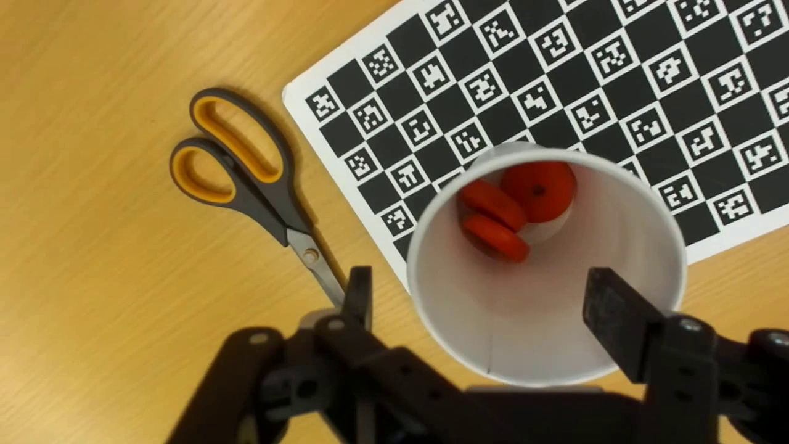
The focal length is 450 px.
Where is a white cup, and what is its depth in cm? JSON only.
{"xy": [497, 307], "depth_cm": 20.8}
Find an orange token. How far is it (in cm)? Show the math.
Location: (538, 182)
Edges: (509, 196), (575, 187)
Size in pixels = √((575 − 509)² + (196 − 187)²) = 67 px
Physical size ≈ 3.4 cm
Depth = focal length × physical size / size in pixels = 450 × 3.4 / 67 = 22.8 cm
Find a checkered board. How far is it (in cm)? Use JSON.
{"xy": [642, 82], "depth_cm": 22.3}
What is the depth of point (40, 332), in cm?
37.1
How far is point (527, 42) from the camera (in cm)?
22.6
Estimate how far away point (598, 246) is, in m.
0.21
